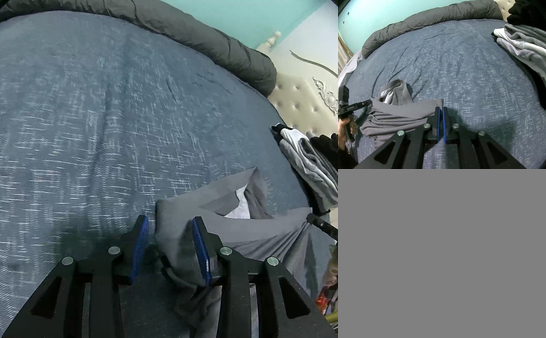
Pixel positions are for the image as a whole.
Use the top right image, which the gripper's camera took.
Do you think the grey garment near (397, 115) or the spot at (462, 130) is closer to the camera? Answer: spot at (462, 130)
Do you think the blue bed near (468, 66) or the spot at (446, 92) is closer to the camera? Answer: spot at (446, 92)
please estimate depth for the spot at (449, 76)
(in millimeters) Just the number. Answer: 231
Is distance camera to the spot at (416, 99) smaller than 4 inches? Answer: nope
